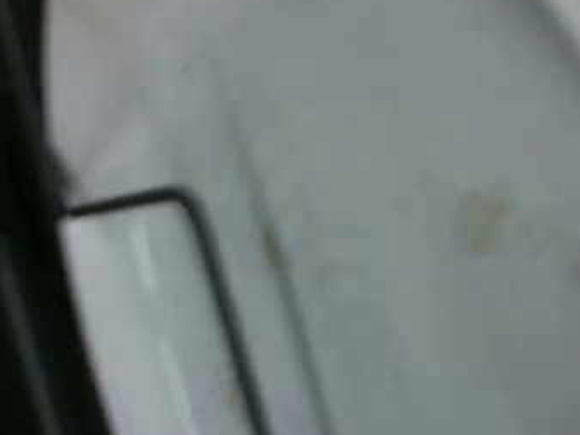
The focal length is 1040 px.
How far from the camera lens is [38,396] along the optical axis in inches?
9.63

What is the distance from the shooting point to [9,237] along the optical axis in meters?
0.24

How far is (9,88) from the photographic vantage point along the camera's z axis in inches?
9.68

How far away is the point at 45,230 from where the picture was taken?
246 mm

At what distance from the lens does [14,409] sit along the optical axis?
24.3cm

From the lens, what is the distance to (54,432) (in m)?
0.24

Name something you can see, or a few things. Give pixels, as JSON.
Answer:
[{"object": "plate", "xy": [468, 211]}, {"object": "divider wire", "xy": [247, 385]}]
